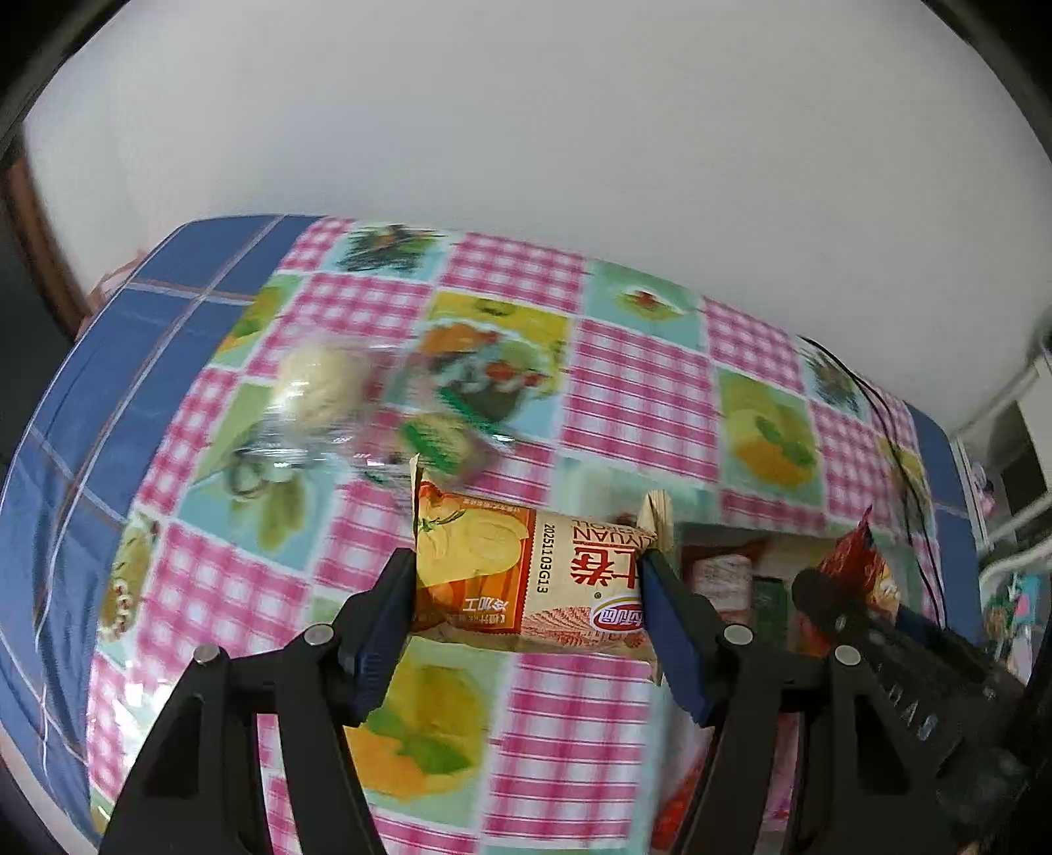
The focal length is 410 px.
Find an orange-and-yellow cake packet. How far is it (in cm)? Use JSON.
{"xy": [505, 577], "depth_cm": 10.0}
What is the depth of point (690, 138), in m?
0.250
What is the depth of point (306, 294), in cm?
29.7
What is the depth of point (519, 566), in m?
0.101
